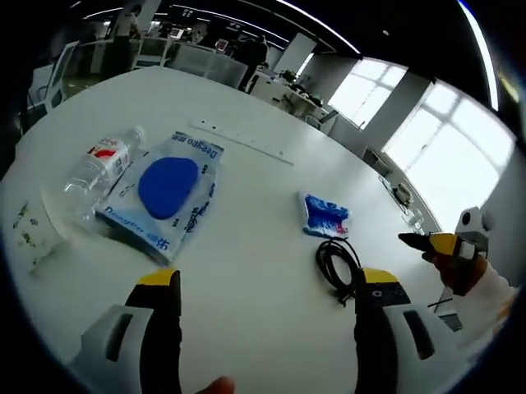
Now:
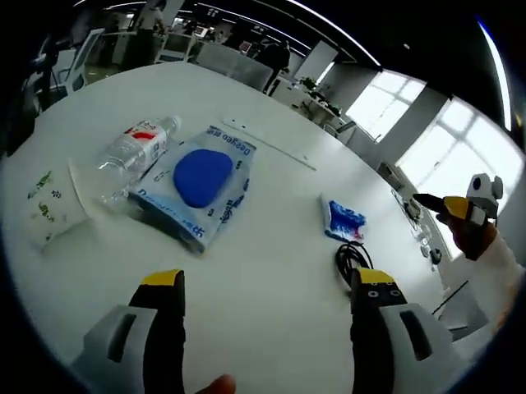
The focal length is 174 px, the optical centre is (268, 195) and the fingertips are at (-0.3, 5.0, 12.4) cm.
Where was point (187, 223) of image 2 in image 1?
[152, 237]
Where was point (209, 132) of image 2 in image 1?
[175, 138]
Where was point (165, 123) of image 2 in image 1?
[128, 136]
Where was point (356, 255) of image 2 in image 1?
[340, 251]
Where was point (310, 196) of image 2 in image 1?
[287, 193]
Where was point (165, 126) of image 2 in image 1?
[127, 140]
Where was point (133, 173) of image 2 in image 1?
[98, 192]
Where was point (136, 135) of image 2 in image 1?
[98, 153]
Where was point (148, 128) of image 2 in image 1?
[109, 145]
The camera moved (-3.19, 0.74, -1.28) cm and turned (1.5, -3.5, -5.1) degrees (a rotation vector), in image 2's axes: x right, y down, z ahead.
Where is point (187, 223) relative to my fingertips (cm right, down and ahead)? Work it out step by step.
Match in image 1: (152, 237)
Lens distortion: too large to triangulate
Depth ≈ 17.4 cm
Right of the camera ≈ -8.8 cm
Down from the camera ≈ 3.1 cm
Offset = (right, down, depth) - fingertips = (-8.8, 3.1, 17.4) - (-0.3, 5.0, 12.4) = (-8.5, -1.9, 5.0) cm
Would closing now pinch that exact spot? no
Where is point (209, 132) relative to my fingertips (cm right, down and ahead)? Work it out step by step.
Match in image 1: (175, 138)
Lens distortion: too large to triangulate
Depth ≈ 28.4 cm
Right of the camera ≈ -10.4 cm
Down from the camera ≈ -11.2 cm
Offset = (right, down, depth) - fingertips = (-10.4, -11.2, 28.4) - (-0.3, 5.0, 12.4) = (-10.1, -16.2, 16.0) cm
Would closing now pinch that exact spot? no
